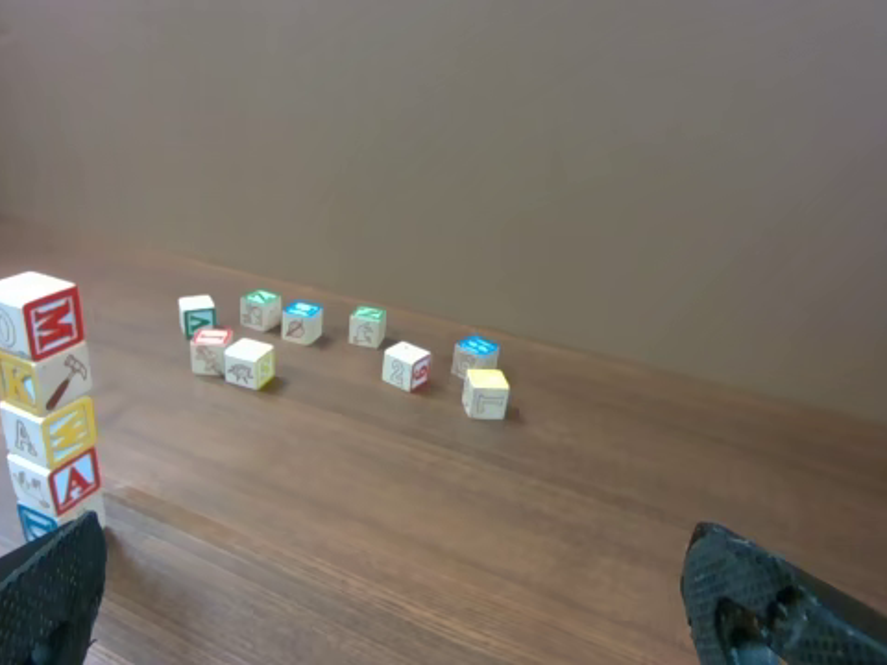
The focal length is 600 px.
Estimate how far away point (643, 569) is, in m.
0.354
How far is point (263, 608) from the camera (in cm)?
30.7
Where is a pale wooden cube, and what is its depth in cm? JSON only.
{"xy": [250, 353], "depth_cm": 49.3}
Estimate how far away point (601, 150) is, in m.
0.553
